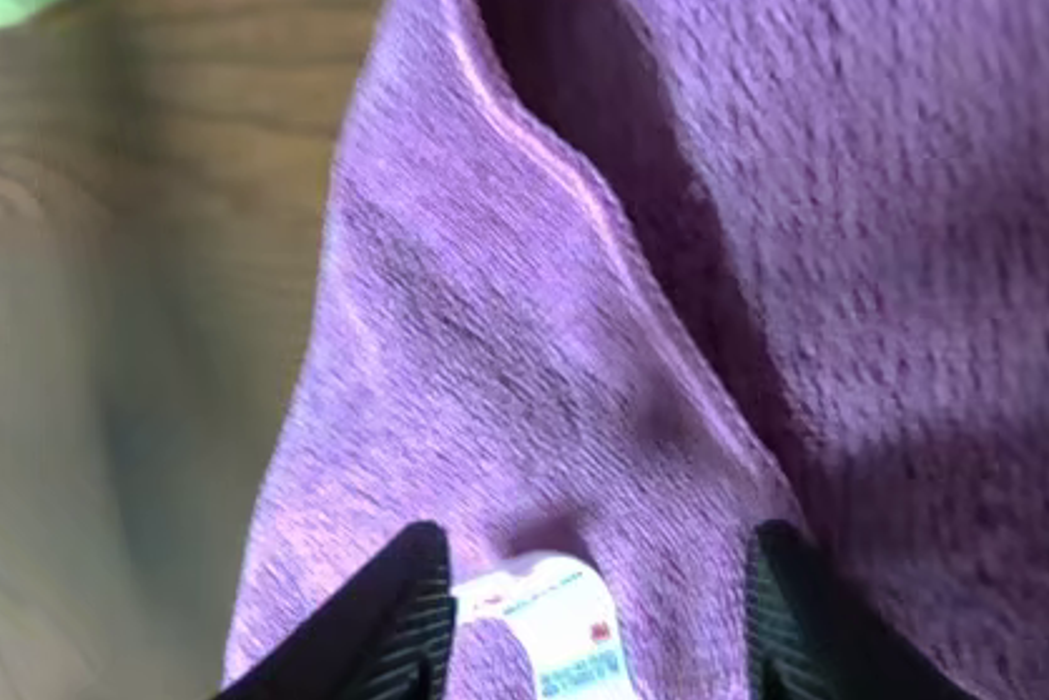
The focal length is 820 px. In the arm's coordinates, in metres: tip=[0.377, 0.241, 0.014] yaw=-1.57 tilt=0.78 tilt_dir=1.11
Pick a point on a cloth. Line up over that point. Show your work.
Cloth: pixel (862, 222)
Going straight down, the gripper lands at: (670, 540)
Offset right in the picture ≈ 0.021 m
Offset up in the picture ≈ 0.042 m
Picture right, in the arm's axes = (cos(yaw), sin(yaw)) = (cos(-1.57), sin(-1.57)) = (0.001, -1.000)
Picture up, in the arm's axes = (-sin(yaw), cos(yaw)) = (1.000, 0.001)
Move = offset right × picture right + offset up × picture up = 0.021 × (0.001, -1.000) + 0.042 × (1.000, 0.001) = (0.042, -0.021) m
New position = tip + move = (0.377, 0.241) + (0.042, -0.021) = (0.419, 0.220) m
Length of the move = √(0.042² + (-0.021)²) = 0.047 m
Lined up before moving (within 0.02 m)? 0.047 ≥ 0.02, so no
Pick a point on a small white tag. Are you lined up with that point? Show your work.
Small white tag: pixel (543, 593)
Going straight down, the gripper lands at: (670, 540)
Offset right in the picture ≈ -0.020 m
Offset up in the picture ≈ -0.013 m
Picture right, in the arm's axes = (cos(yaw), sin(yaw)) = (cos(-1.57), sin(-1.57)) = (0.001, -1.000)
Picture up, in the arm's axes = (-sin(yaw), cos(yaw)) = (1.000, 0.001)
Move = offset right × picture right + offset up × picture up = -0.020 × (0.001, -1.000) + (-0.013) × (1.000, 0.001) = (-0.013, 0.020) m
New position = tip + move = (0.377, 0.241) + (-0.013, 0.020) = (0.364, 0.261) m
Length of the move = √((-0.013)² + 0.020²) = 0.024 m
Lined up (within 0.02 m)? 0.024 ≥ 0.02, so no
